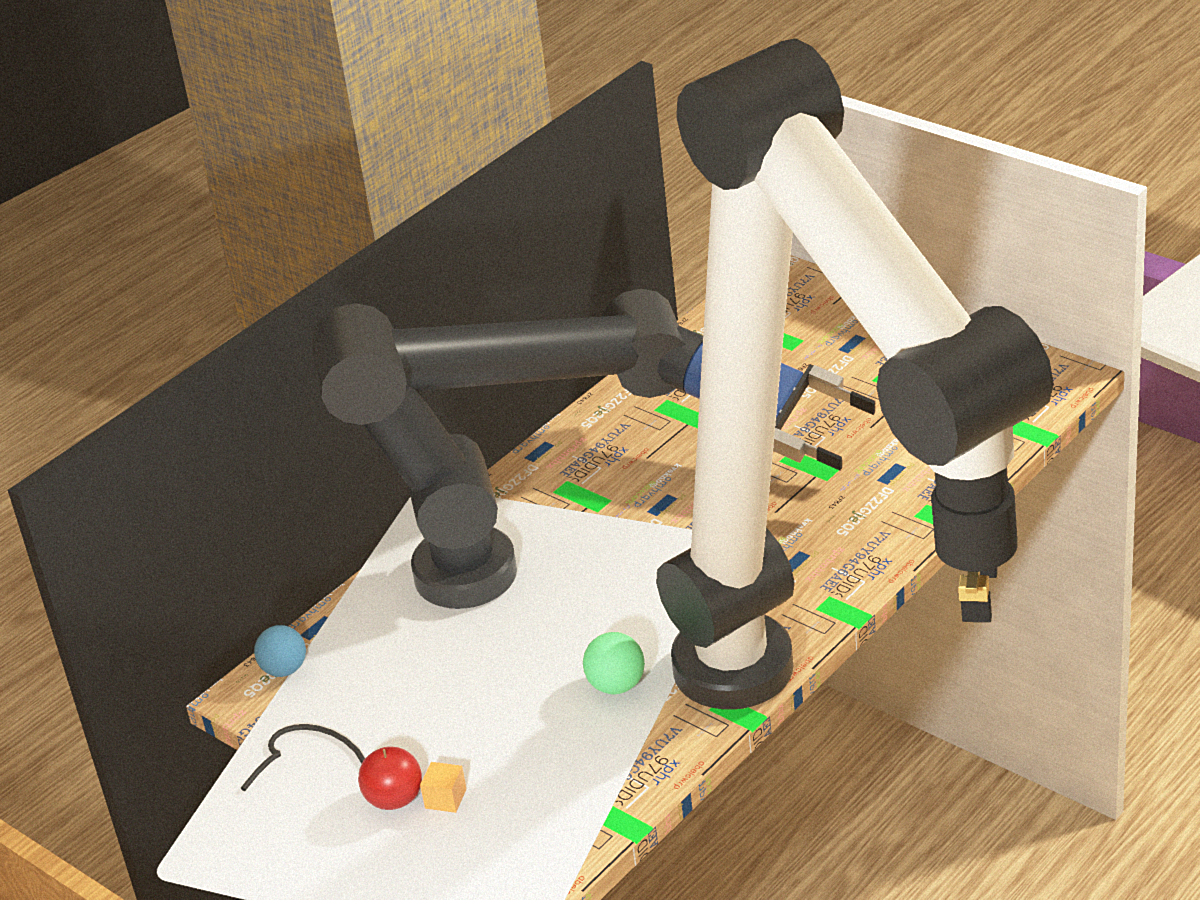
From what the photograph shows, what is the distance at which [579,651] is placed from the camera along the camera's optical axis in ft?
8.876

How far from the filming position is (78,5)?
513.0cm

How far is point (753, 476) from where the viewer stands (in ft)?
7.922

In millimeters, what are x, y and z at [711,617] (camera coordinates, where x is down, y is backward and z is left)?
(172, -2518, -114)

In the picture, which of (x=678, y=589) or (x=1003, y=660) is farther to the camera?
(x=1003, y=660)

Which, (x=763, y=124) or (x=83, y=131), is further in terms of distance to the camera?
(x=83, y=131)

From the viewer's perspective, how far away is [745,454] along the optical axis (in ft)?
7.832

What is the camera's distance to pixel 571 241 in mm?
3295

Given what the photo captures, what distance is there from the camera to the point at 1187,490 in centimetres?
403.8

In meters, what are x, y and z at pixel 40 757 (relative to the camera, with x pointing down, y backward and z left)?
(0.477, -3.808, 0.867)

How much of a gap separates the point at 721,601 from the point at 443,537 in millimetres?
366

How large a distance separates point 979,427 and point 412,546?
3.397 ft

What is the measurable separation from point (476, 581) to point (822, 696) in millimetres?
1108

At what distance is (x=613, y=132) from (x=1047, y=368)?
1.357 m

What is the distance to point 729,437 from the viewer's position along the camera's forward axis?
2.371m

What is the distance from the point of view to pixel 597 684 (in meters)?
2.616

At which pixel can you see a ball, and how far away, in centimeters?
[613,663], 260.2 centimeters

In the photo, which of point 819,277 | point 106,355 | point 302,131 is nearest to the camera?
point 819,277
